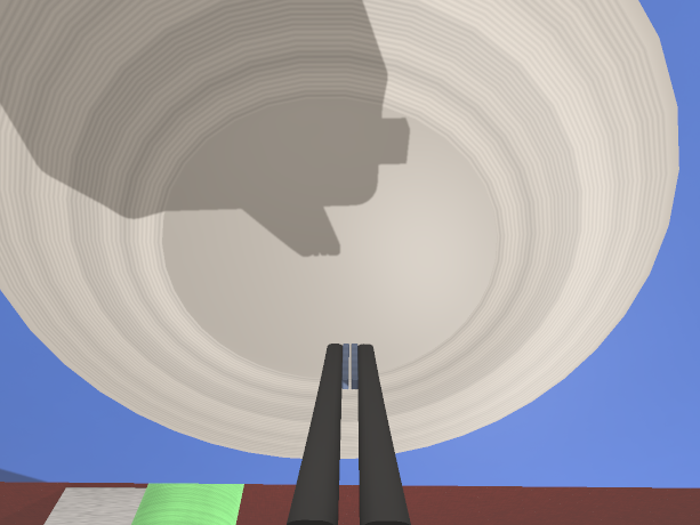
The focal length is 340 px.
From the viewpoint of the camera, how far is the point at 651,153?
106 millimetres

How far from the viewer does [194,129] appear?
11.3 centimetres

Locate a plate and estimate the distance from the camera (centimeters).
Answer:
(323, 193), 12.8 centimeters

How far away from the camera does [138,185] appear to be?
0.121 m

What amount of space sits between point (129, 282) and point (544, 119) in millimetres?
170

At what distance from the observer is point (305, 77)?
0.342 feet

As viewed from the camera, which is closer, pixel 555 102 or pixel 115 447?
pixel 555 102

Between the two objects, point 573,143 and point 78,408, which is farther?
point 78,408

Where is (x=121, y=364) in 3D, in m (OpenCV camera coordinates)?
(-0.108, 0.048, 0.160)

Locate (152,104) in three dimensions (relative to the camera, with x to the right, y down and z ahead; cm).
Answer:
(-6.2, -4.9, 10.4)

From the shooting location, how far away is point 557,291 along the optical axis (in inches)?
5.81

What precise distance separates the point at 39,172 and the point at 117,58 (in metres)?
0.048

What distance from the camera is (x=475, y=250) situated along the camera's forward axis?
0.476 feet

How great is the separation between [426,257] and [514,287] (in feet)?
0.145

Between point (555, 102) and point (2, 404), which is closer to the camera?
point (555, 102)

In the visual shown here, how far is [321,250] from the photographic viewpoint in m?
0.143

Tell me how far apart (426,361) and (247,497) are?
74.37 inches

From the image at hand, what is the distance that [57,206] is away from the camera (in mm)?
117
